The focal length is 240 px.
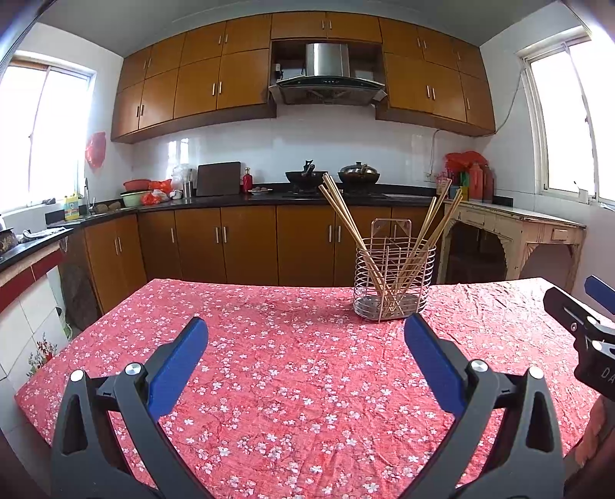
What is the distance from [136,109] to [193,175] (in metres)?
0.92

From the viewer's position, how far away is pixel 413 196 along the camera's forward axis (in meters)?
1.91

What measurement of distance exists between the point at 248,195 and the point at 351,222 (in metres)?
1.50

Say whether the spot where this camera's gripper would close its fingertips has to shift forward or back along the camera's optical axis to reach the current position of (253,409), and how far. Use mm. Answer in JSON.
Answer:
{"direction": "forward", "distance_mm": 82}

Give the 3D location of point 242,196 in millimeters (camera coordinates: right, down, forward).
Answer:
(-480, -395, 1698)

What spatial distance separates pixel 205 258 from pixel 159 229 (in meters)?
0.44

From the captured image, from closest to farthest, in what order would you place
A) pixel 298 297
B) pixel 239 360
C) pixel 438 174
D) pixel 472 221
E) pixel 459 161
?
pixel 239 360, pixel 298 297, pixel 472 221, pixel 459 161, pixel 438 174

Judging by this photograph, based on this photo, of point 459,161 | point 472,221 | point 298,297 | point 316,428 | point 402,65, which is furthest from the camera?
point 459,161

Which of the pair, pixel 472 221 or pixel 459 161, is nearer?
pixel 472 221

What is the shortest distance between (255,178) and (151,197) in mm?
968

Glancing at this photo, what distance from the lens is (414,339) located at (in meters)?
0.10

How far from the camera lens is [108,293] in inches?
46.51

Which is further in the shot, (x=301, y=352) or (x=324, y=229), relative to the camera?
(x=324, y=229)

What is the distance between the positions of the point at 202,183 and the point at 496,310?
2175 mm

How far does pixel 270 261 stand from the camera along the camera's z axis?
158.4 cm

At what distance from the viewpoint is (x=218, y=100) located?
57.71 inches

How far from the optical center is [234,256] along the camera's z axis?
158.0cm

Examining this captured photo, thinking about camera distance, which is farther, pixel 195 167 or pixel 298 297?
pixel 195 167

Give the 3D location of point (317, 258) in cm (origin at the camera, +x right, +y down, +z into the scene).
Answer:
(7.0, 6.2, 157.6)

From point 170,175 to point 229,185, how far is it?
2.304ft

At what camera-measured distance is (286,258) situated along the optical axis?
1578mm

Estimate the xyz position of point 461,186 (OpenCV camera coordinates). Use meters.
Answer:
(1.415, -0.577, 1.774)

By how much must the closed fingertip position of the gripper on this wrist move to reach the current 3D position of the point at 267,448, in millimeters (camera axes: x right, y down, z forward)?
(-37, 154, 33)

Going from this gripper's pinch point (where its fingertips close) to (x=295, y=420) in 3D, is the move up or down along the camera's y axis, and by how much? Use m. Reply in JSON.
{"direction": "down", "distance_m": 0.144}

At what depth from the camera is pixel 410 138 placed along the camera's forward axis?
1857 mm

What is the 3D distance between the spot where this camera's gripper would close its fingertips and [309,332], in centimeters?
25.3

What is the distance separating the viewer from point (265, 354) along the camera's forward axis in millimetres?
308
